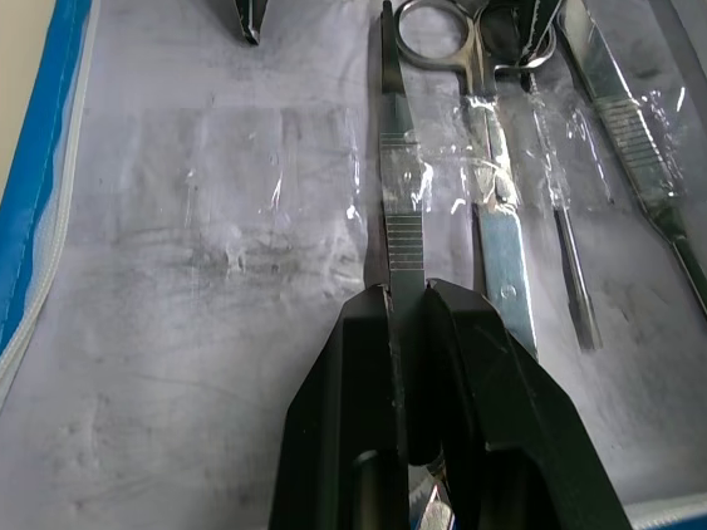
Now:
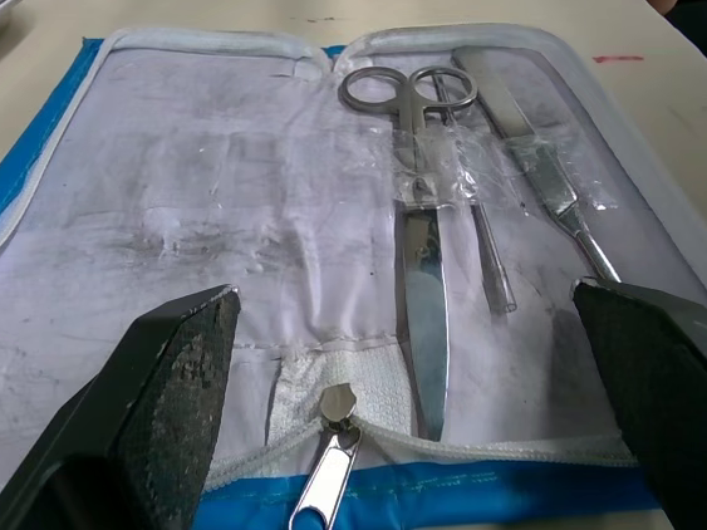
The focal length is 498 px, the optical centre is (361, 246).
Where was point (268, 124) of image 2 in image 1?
[315, 81]
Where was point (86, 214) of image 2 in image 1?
[132, 220]
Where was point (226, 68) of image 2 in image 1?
out of view
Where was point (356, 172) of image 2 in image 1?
[425, 154]
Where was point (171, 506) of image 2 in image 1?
on the gripper
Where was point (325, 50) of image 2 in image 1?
out of view
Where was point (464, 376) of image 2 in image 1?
hidden
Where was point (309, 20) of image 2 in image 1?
out of view
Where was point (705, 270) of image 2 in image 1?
out of view
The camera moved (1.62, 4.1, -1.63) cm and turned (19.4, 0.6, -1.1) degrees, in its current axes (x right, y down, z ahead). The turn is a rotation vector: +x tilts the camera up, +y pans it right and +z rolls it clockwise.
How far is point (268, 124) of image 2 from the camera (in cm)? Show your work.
Match in image 1: (315, 81)
Lens distortion: small
Without the rotation = (315, 81) rotated by (-19.4, -0.6, 1.1) degrees = (314, 254)
Shift in y = 254 - 124 = 130 px
Pixels from centre = 254 - 246 = 8 px
Depth = (focal length * move down - pixels from centre * move ahead) / shift = (498 * 4.1 - 8 * (-1.63)) / 130 = (2041.8 - (-13.04)) / 130 = 2054.84 / 130 = 15.8 cm
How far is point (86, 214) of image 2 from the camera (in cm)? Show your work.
Match in image 1: (132, 220)
Lens distortion: small
Without the rotation = (132, 220) rotated by (-19.4, -0.6, 1.1) degrees = (115, 388)
Shift in y = 388 - 214 = 174 px
Pixels from centre = 388 - 246 = 142 px
Depth = (focal length * move down - pixels from centre * move ahead) / shift = (498 * 4.1 - 142 * (-1.63)) / 174 = (2041.8 - (-231.46)) / 174 = 2273.26 / 174 = 13.1 cm
